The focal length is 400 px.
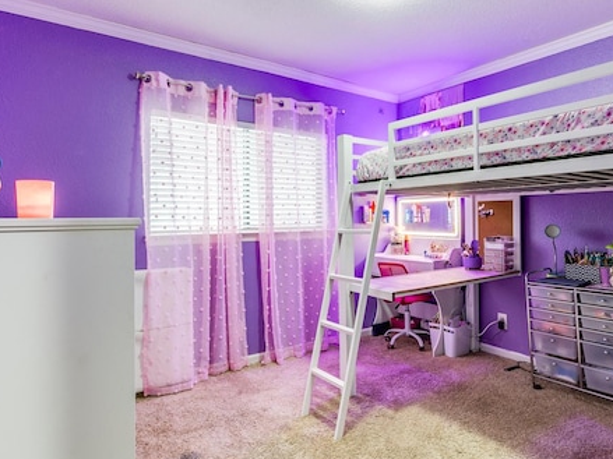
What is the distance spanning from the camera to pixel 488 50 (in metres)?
3.16

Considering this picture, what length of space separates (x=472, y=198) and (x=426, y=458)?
2.36m

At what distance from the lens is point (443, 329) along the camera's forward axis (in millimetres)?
3586

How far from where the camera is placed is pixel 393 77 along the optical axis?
3853mm

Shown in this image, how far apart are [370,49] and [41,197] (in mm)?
2538

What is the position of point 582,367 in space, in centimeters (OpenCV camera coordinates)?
(190, 95, 265)

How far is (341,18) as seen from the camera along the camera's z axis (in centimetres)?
269

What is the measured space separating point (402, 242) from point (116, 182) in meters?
2.90

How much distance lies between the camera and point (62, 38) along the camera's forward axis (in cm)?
278

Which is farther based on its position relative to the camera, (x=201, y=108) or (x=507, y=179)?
(x=201, y=108)

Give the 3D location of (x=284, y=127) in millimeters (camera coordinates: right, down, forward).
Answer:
(-193, -932, 3607)

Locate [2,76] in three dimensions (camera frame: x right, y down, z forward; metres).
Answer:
(-1.90, -0.98, 2.63)

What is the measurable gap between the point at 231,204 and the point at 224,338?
3.57ft

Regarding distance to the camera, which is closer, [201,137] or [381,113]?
[201,137]

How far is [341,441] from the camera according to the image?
7.49ft

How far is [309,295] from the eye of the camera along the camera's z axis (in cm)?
379

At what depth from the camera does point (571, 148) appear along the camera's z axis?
1.62 meters

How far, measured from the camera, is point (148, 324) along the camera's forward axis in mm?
3032

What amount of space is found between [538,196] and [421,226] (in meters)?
1.33

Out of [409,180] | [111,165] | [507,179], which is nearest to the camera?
[507,179]

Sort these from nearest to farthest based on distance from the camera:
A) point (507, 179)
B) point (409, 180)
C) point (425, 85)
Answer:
point (507, 179), point (409, 180), point (425, 85)

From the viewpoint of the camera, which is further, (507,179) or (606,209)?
(606,209)

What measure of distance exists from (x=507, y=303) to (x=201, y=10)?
11.0ft
